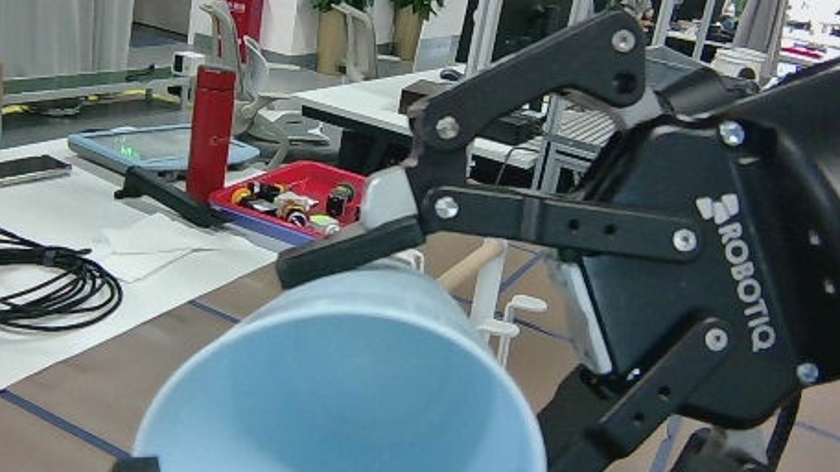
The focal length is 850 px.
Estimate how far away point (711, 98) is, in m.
0.229
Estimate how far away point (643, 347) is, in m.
0.230
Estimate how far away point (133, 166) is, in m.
1.381
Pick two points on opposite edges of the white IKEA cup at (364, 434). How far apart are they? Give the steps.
Actual size ≈ 8.0 cm
Edges: (139, 434), (538, 434)
Apparent size = 538 − 139 = 399 px
